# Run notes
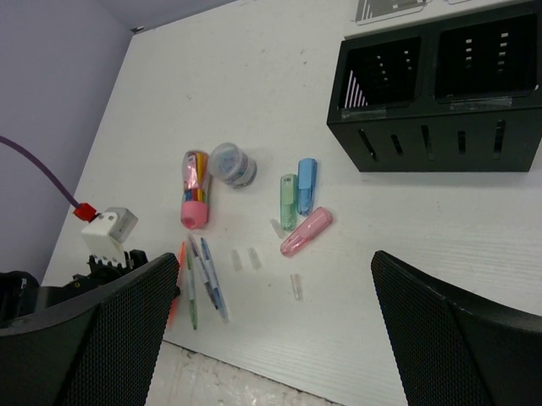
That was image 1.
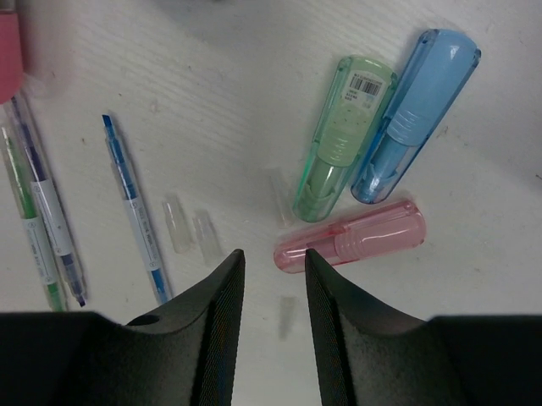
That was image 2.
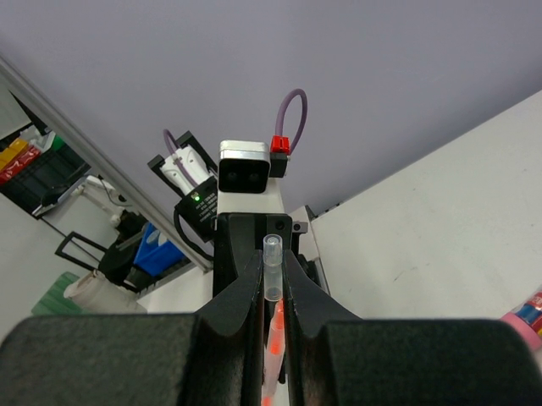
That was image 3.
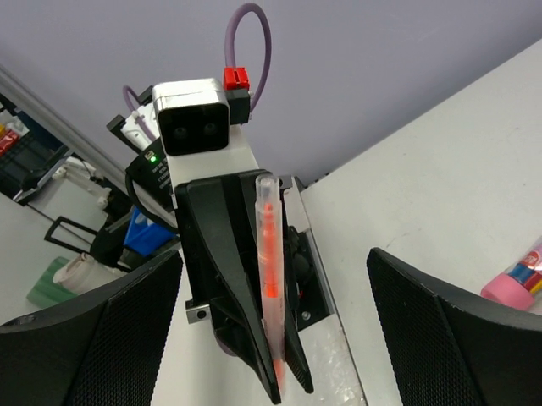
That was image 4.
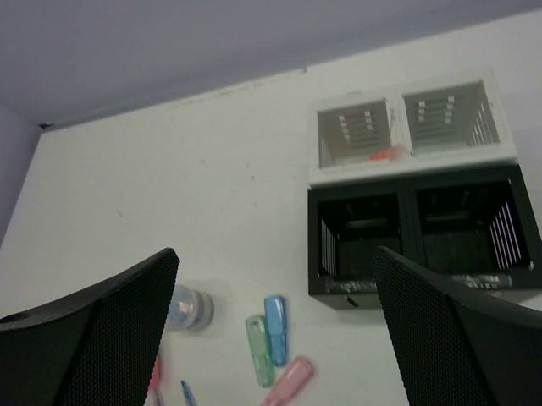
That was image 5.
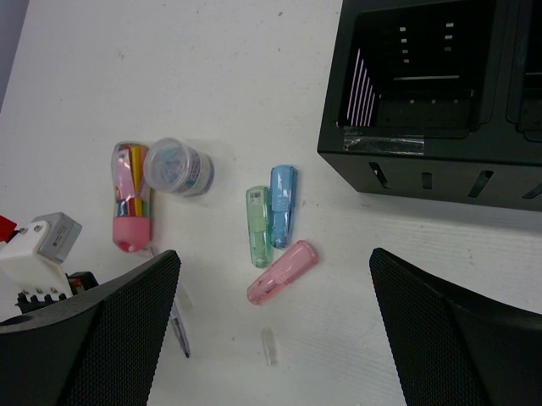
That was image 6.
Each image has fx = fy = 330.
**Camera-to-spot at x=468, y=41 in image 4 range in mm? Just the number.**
671

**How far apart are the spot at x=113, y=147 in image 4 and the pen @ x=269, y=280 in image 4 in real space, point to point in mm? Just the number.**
677

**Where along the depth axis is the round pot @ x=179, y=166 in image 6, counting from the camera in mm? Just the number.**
354

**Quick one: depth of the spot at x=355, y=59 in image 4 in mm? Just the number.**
665

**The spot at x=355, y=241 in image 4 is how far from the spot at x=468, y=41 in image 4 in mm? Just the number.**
479

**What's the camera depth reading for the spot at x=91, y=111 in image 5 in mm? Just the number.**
765

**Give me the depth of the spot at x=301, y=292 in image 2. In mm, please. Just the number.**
216

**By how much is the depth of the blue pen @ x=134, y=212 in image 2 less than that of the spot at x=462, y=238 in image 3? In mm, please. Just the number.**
337

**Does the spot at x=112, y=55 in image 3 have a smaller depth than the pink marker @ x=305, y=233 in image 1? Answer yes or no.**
no

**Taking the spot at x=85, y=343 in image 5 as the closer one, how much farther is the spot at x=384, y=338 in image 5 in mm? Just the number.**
301

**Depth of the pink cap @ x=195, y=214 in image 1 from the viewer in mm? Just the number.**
530

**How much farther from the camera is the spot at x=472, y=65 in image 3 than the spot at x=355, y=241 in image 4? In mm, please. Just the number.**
91

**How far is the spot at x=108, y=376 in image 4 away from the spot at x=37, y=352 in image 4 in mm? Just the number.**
29

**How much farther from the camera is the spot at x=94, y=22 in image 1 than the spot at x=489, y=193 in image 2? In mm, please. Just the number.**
685

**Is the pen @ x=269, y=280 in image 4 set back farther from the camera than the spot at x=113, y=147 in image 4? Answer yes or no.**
no

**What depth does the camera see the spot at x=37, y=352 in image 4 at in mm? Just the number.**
58

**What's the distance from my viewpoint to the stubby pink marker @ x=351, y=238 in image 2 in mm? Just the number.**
182

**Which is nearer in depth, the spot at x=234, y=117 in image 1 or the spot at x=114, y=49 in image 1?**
spot at x=234, y=117 in image 1

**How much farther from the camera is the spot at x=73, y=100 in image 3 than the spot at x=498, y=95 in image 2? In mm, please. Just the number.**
498

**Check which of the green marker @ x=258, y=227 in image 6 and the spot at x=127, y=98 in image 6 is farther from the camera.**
spot at x=127, y=98 in image 6

